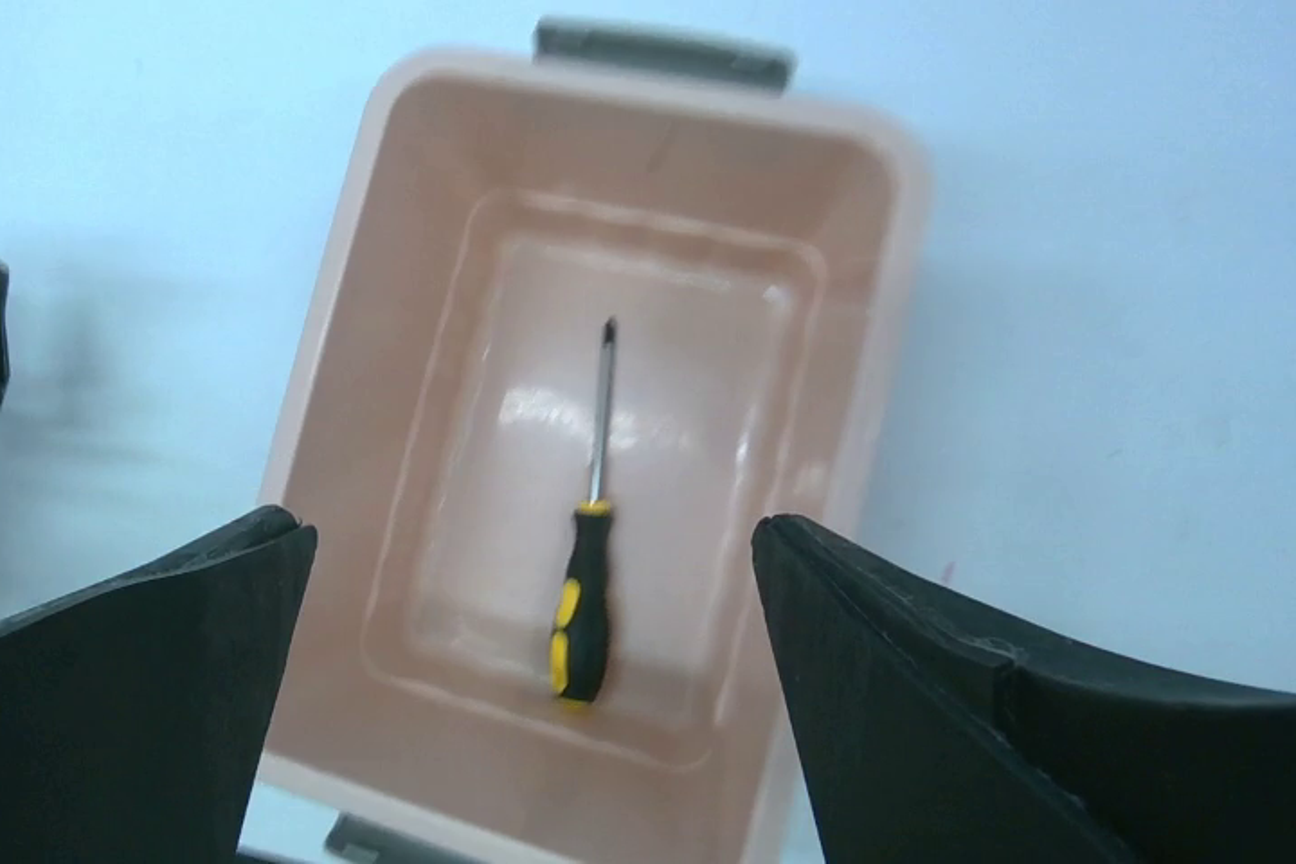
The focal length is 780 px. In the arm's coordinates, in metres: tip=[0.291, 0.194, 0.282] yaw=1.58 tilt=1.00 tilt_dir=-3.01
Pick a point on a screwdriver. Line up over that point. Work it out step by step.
Screwdriver: at (584, 629)
Spot straight below the gripper: (629, 521)
Error right in the image ≈ -0.020 m
Error up in the image ≈ -0.053 m
Image right, in the arm's axes = (cos(yaw), sin(yaw)) = (cos(1.58), sin(1.58)) = (-0.009, 1.000)
Image up, in the arm's axes = (-sin(yaw), cos(yaw)) = (-1.000, -0.009)
Move = error right · image right + error up · image up = -0.020 · (-0.009, 1.000) + (-0.053) · (-1.000, -0.009) = (0.053, -0.020) m
Goal = tip + move = (0.291, 0.194) + (0.053, -0.020) = (0.344, 0.174) m
Distance to move = √(0.053² + (-0.020)²) = 0.057 m
Lined up already (within 0.02 m)? 0.057 ≥ 0.02, so no
